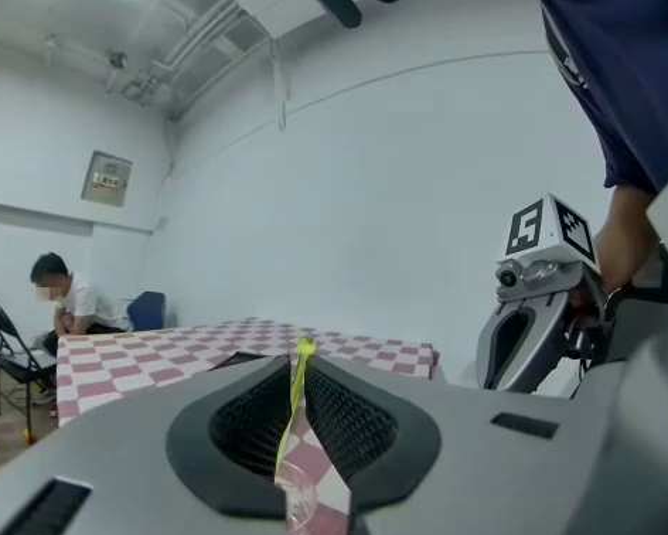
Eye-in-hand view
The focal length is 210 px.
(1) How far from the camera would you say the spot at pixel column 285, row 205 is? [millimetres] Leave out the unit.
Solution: 1207
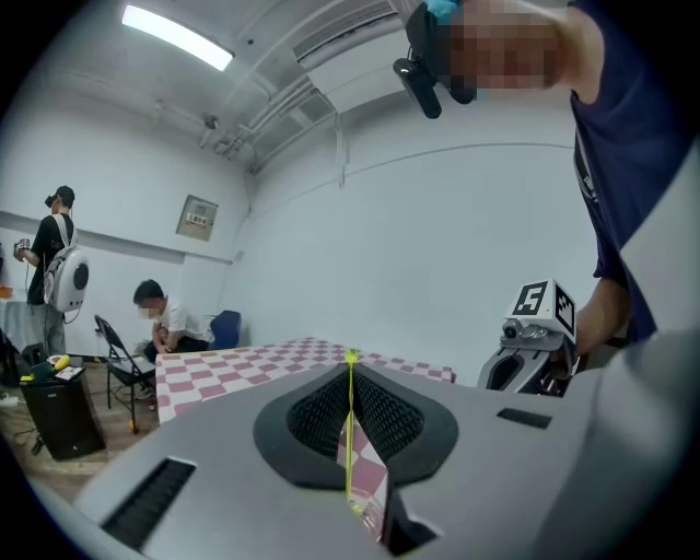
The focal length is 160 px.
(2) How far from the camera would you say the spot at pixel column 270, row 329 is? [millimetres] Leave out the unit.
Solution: 1554
